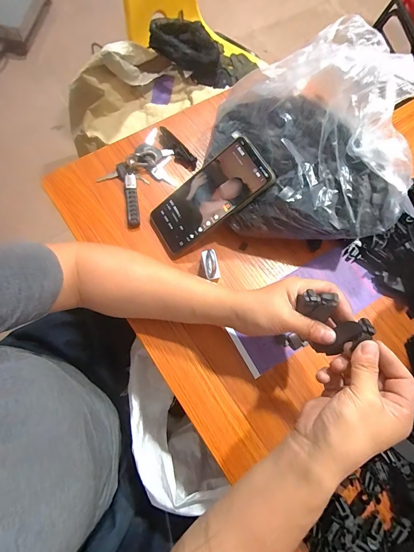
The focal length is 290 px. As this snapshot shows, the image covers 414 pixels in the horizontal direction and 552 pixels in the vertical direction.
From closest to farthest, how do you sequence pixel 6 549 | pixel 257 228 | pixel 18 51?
pixel 6 549 < pixel 257 228 < pixel 18 51

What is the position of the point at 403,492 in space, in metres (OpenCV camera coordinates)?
(0.220, 0.242, 0.328)

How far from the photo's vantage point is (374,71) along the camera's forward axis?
11.95 inches

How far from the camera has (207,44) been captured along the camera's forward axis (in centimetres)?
84.3

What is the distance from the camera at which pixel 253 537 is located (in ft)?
0.781

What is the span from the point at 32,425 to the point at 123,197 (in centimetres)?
30.7

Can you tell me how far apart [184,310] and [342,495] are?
0.278 metres

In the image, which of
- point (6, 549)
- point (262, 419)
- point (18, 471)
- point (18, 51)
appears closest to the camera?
point (6, 549)

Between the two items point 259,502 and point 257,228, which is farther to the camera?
point 257,228

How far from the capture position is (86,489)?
27.6 centimetres

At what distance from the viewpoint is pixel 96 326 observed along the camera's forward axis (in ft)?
1.702

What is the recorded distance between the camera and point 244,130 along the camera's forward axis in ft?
1.263

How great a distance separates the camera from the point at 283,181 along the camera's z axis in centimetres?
36.1

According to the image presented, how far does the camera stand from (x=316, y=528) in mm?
318

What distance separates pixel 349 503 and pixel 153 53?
97.4 cm

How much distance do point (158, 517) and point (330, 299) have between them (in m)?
0.426

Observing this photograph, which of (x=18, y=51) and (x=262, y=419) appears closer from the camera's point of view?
(x=262, y=419)

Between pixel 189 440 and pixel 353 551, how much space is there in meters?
0.257

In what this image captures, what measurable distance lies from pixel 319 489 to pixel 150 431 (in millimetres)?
299

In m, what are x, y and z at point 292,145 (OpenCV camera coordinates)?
(0.101, -0.155, 0.347)

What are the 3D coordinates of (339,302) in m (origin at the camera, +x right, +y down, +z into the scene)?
(0.128, 0.026, 0.283)

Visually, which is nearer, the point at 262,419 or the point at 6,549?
the point at 6,549

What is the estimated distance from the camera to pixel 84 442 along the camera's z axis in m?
0.298
